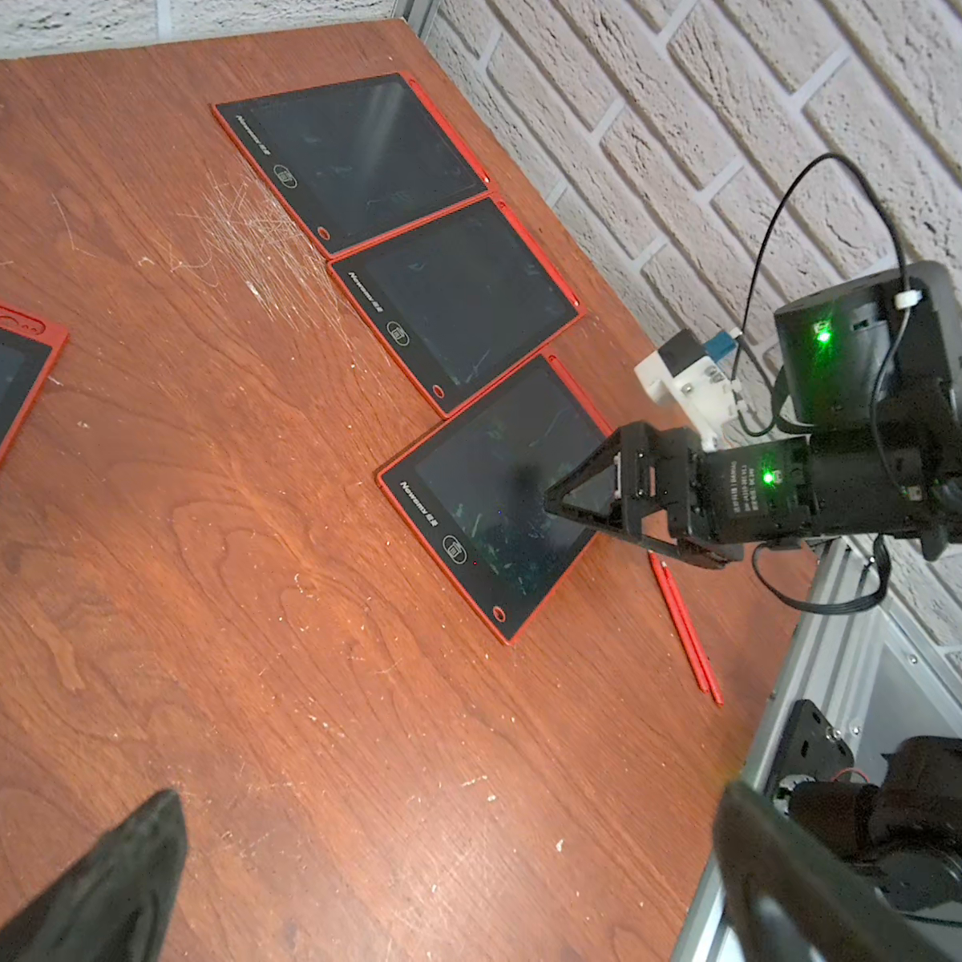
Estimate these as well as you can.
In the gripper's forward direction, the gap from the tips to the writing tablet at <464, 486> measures 29.3 centimeters.
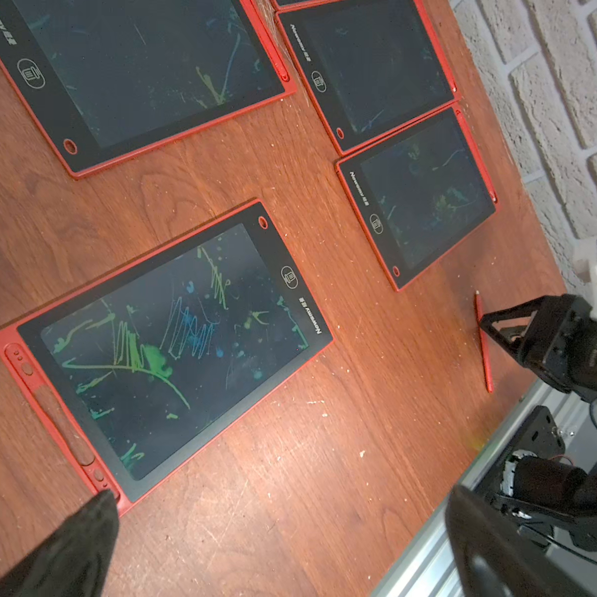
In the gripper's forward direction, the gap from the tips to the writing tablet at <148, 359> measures 14.9 centimeters.
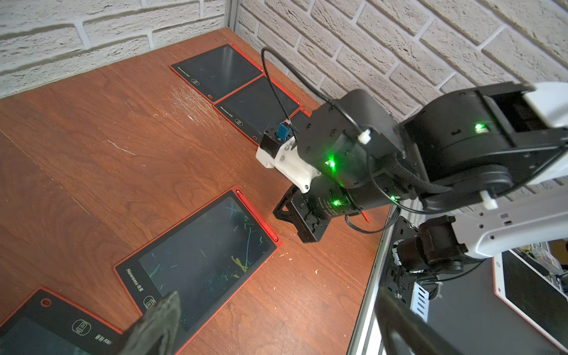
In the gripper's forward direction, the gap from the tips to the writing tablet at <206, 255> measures 17.8 centimeters.
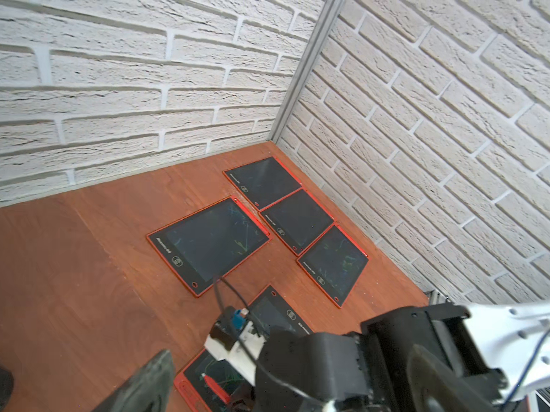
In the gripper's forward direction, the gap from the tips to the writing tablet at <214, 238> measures 36.2 centimeters.
